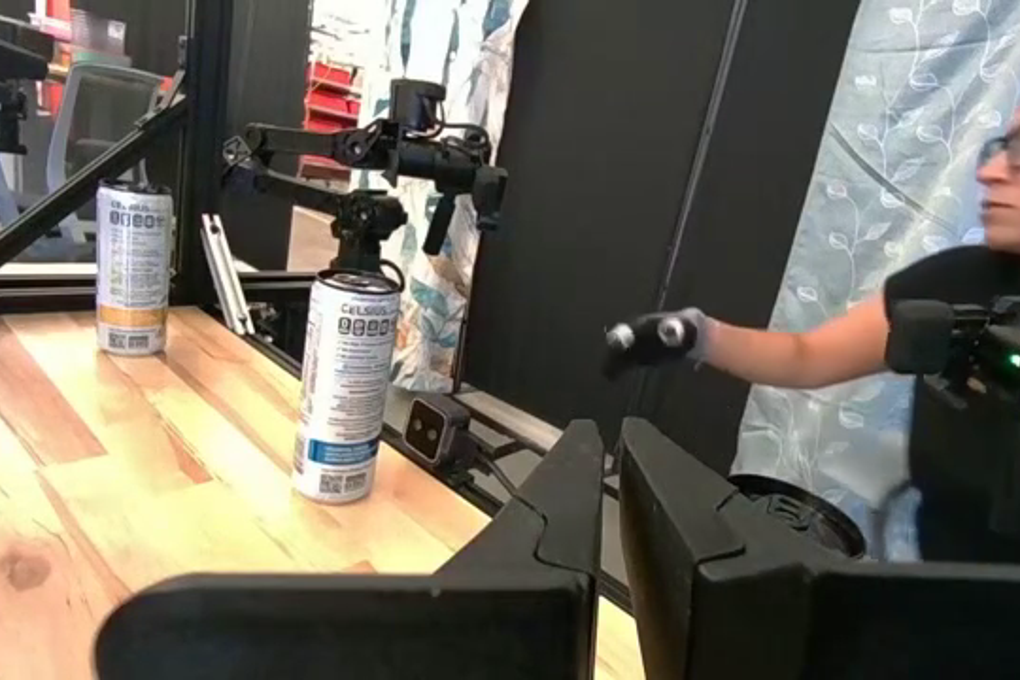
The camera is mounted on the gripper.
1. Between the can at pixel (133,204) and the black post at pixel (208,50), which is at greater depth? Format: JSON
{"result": "black post"}
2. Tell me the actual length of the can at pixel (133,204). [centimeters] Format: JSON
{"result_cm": 15.7}
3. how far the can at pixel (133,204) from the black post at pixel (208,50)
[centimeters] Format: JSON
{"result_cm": 21.0}
